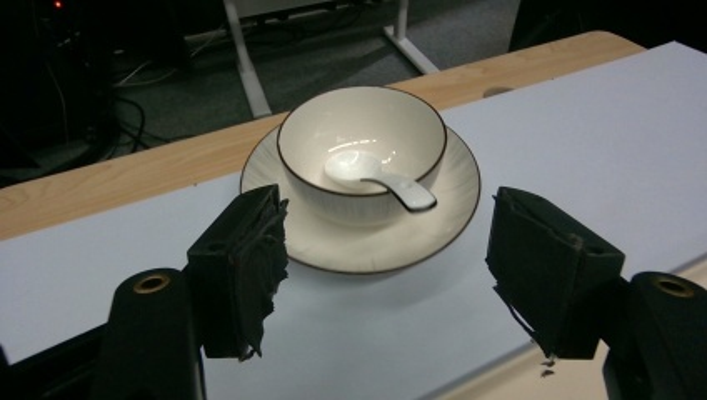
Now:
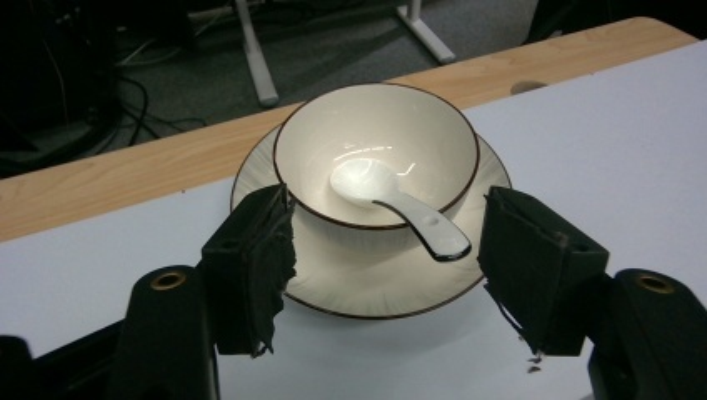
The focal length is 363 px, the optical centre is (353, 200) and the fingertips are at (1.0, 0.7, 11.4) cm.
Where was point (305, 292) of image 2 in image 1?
[308, 258]
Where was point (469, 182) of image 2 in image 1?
[437, 158]
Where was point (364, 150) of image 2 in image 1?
[353, 143]
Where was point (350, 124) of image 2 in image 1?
[341, 121]
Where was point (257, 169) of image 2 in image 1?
[262, 162]
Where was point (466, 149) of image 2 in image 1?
[436, 135]
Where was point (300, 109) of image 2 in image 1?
[296, 109]
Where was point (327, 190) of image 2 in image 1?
[322, 176]
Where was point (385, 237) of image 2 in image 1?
[371, 203]
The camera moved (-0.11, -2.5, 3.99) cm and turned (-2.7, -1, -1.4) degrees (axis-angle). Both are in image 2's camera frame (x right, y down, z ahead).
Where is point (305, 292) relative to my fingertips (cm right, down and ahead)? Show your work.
In image 1: (308, 258)
Lens distortion: small
Corrected for the turn = (308, 258) rotated by (2.7, 1, 1.4) degrees = (314, 239)
Parallax in y = 239 - 292 = -53 px
Pixels from centre = 239 - 200 = 39 px
Depth = (focal length · move down - pixels from centre · move ahead) / parallax = (363 · (-2.5) - 39 · 3.99) / (-53) = (-907.5 - 155.61) / (-53) = -1063.11 / (-53) = 20.1 cm
Right of the camera = (x - centre x) · depth / focal length = (305 - 353) · 20.1 / 363 = -2.7 cm
Down from the camera = (y - centre y) · depth / focal length = (292 - 200) · 20.1 / 363 = 5.1 cm
Offset = (right, down, depth) - fingertips = (-2.7, 5.1, 20.1) - (1.0, 0.7, 11.4) = (-3.7, 4.4, 8.7) cm
If I closed now, would that point be between the fingertips? no
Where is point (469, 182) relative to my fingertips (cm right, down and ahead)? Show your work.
In image 1: (437, 158)
Lens distortion: small
Corrected for the turn = (437, 158) rotated by (2.7, 1, 1.4) degrees = (445, 143)
Parallax in y = 143 - 182 = -39 px
Pixels from centre = 143 - 200 = -57 px
Depth = (focal length · move down - pixels from centre · move ahead) / parallax = (363 · (-2.5) - (-57) · 3.99) / (-39) = (-907.5 - (-227.43)) / (-39) = -680.07 / (-39) = 17.4 cm
Right of the camera = (x - centre x) · depth / focal length = (469 - 353) · 17.4 / 363 = 5.6 cm
Down from the camera = (y - centre y) · depth / focal length = (182 - 200) · 17.4 / 363 = -0.9 cm
Offset = (right, down, depth) - fingertips = (5.6, -0.9, 17.4) - (1.0, 0.7, 11.4) = (4.6, -1.6, 6.0) cm
If I closed now, would that point be between the fingertips? no
